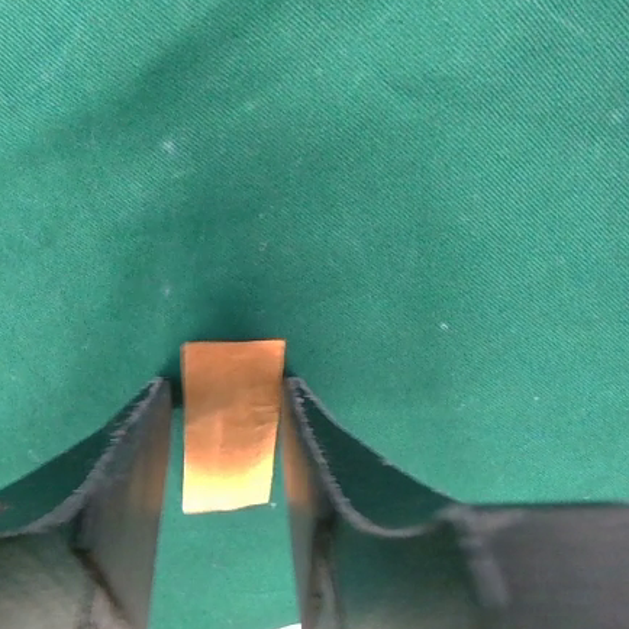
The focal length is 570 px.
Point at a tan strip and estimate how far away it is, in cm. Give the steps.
Location: (231, 378)
Opposite edges: (186, 427), (276, 426)
Size in the image = √((276 - 186)² + (427 - 426)²) = 90 px
Real size ≈ 2.4 cm
Depth = focal length × real size / size in the image = 570 × 2.4 / 90 = 15.2 cm
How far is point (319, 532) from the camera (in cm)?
8.3
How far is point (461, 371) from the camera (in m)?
0.145
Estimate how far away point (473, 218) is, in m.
0.125
